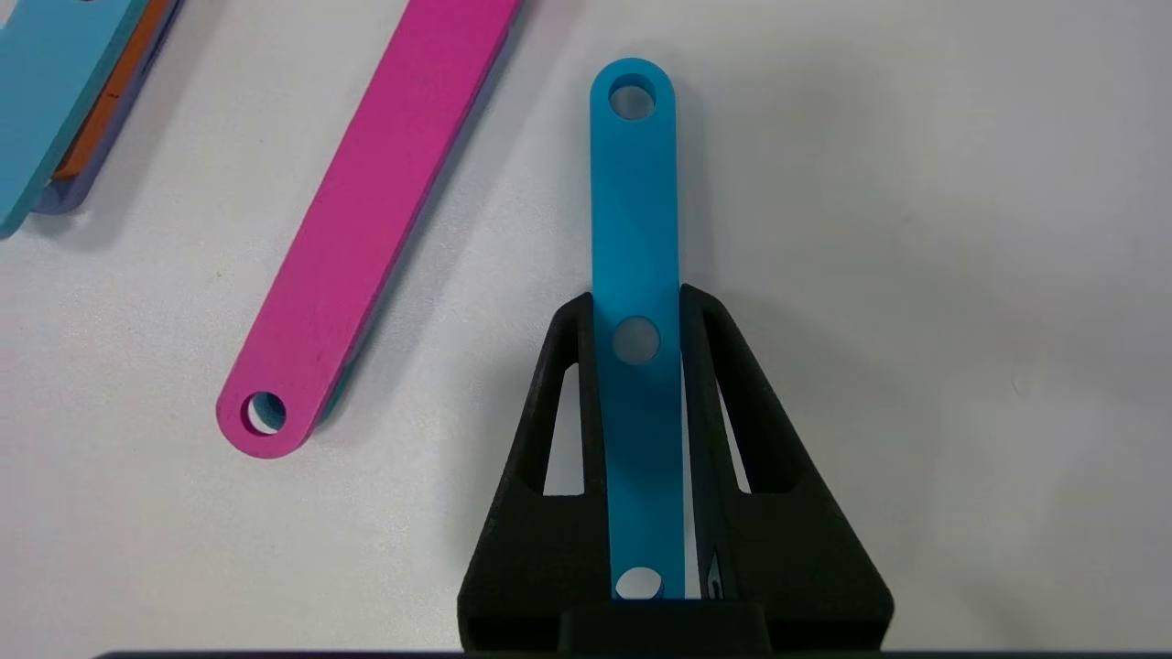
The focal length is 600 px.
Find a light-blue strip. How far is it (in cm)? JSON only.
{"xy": [634, 210], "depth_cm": 12.5}
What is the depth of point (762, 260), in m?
0.133
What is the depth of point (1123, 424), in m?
0.134
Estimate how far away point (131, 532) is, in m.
0.133
